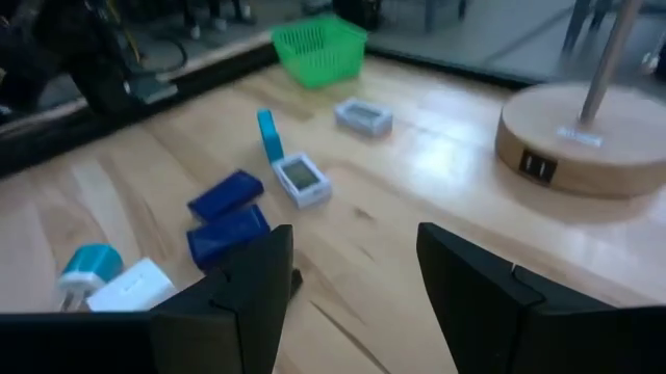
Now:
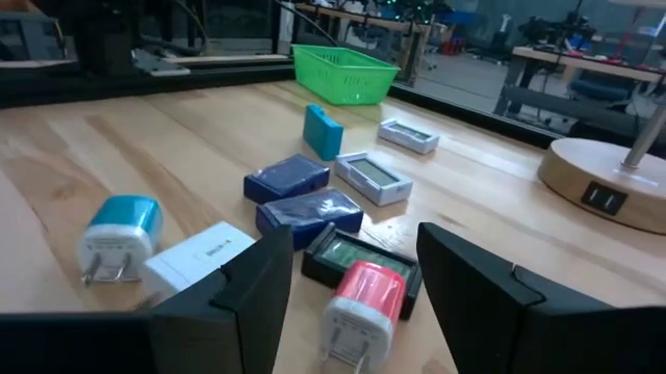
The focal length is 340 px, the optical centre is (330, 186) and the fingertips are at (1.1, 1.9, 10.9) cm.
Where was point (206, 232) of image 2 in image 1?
[131, 268]
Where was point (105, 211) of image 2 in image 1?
[76, 259]
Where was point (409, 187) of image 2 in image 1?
[328, 187]
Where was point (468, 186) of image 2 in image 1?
[405, 169]
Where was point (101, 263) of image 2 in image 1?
[74, 297]
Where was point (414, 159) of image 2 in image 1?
[364, 144]
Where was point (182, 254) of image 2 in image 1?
[110, 290]
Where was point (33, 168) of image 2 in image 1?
[57, 215]
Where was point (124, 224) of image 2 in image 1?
[83, 271]
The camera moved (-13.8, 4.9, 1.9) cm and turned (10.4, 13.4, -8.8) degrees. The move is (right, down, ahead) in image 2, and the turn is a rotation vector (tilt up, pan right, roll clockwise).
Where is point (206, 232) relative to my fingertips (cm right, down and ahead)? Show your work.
Match in image 1: (131, 268)
Lens distortion: small
With the camera's turn undone = (131, 268) rotated by (-10.4, -13.4, 8.8) degrees = (-34, 314)
Shift in x = -34 − 206 = -240 px
Pixels from centre = -34 − 330 = -364 px
Depth = (focal length × move right − pixels from centre × move ahead) / shift = (340 × (-13.8) − (-364) × 1.9) / (-240) = (-4692 − (-691.6)) / (-240) = -4000.4 / (-240) = 16.7 cm
Right of the camera = (x − centre x) × depth / focal length = (206 − 330) × 16.7 / 340 = -6.1 cm
Down from the camera = (y − centre y) × depth / focal length = (232 − 186) × 16.7 / 340 = 2.3 cm
From the fingertips = (right, down, depth) − fingertips = (-6.1, 2.3, 16.7) − (1.1, 1.9, 10.9) = (-7.2, 0.4, 5.8) cm
Between the fingers? no
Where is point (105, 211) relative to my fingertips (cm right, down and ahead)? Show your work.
Match in image 1: (76, 259)
Lens distortion: small
With the camera's turn undone = (76, 259) rotated by (-10.4, -13.4, 8.8) degrees = (-117, 295)
Shift in x = -117 − 105 = -222 px
Pixels from centre = -117 − 330 = -447 px
Depth = (focal length × move right − pixels from centre × move ahead) / shift = (340 × (-13.8) − (-447) × 1.9) / (-222) = (-4692 − (-849.3)) / (-222) = -3842.7 / (-222) = 17.3 cm
Right of the camera ≈ -11.6 cm
Down from the camera ≈ 1.3 cm
From the fingertips = (right, down, depth) − fingertips = (-11.6, 1.3, 17.3) − (1.1, 1.9, 10.9) = (-12.7, -0.6, 6.4) cm
Between the fingers? no
